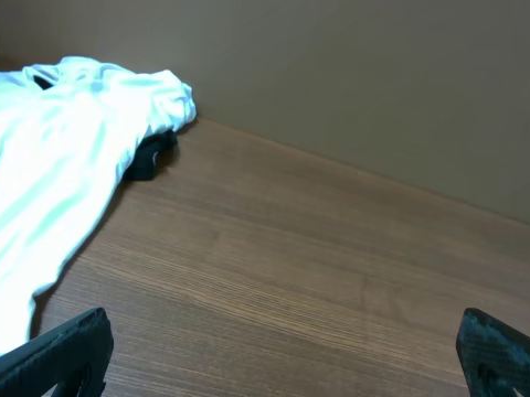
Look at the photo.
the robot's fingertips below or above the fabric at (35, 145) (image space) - Below
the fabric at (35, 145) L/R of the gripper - Left
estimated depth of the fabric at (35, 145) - 367 mm
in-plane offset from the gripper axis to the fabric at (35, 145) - Left: 261 mm; down: 39 mm
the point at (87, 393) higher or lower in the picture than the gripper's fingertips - Lower
